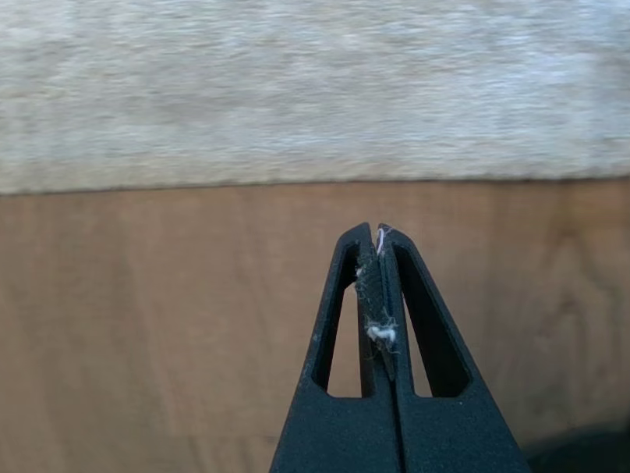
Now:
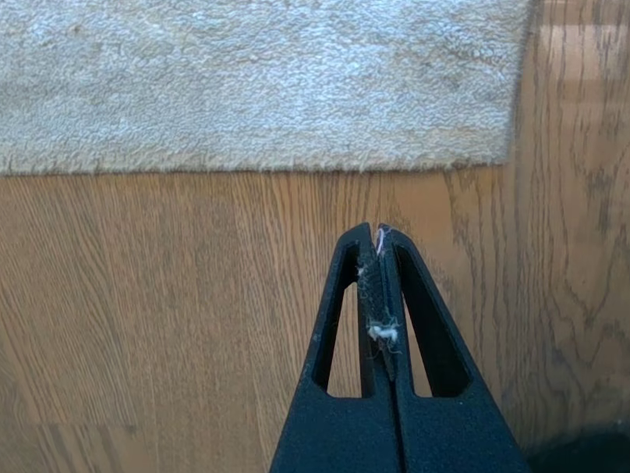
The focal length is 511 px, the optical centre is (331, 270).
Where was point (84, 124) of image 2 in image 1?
[266, 135]
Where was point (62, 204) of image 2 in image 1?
[230, 215]
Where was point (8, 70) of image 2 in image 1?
[196, 82]
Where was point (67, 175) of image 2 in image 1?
[240, 186]
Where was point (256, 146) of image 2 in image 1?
[445, 155]
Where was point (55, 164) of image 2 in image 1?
[229, 175]
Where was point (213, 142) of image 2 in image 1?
[399, 151]
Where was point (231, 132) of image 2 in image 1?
[419, 141]
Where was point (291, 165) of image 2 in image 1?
[477, 175]
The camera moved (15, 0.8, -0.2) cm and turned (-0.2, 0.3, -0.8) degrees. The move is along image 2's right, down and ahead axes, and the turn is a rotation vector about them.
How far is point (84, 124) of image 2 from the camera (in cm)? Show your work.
Same point in image 1: (266, 135)
Lens distortion: small
Without the rotation = (266, 135) rotated by (0.2, -0.3, 0.8) degrees = (265, 132)
Disparity in x = 265 - 84 = 181 px
Pixels from centre = 265 - 331 = -66 px
Depth = (focal length * move right - pixels from centre * move ahead) / disparity = (511 * 15 - (-66) * (-0.2)) / 181 = (7665 - 13.2) / 181 = 7651.8 / 181 = 42.3 cm
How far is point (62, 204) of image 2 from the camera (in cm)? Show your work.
Same point in image 1: (230, 215)
Lens distortion: small
Without the rotation = (230, 215) rotated by (0.2, -0.3, 0.8) degrees = (228, 212)
Disparity in x = 228 - 62 = 166 px
Pixels from centre = 228 - 331 = -103 px
Depth = (focal length * move right - pixels from centre * move ahead) / disparity = (511 * 15 - (-103) * (-0.2)) / 166 = (7665 - 20.6) / 166 = 7644.4 / 166 = 46.1 cm
